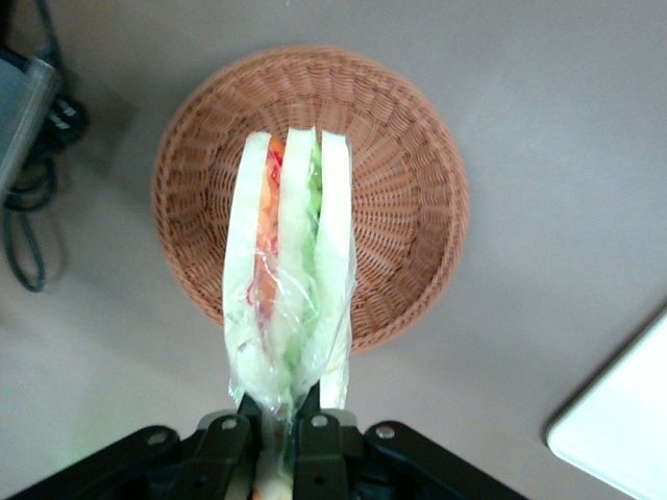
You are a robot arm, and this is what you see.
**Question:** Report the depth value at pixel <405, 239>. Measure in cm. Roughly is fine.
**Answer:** Approximately 41 cm.

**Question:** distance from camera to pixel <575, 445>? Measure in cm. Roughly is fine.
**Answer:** Approximately 50 cm.

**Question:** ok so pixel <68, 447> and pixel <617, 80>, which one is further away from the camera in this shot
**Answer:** Pixel <68, 447>.

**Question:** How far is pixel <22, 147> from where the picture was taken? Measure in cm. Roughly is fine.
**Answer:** Approximately 35 cm.

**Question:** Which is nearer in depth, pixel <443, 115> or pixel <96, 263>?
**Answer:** Pixel <443, 115>.

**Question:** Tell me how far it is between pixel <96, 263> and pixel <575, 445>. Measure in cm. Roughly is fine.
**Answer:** Approximately 62 cm.

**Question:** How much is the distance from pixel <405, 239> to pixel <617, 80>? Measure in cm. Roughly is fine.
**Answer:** Approximately 24 cm.

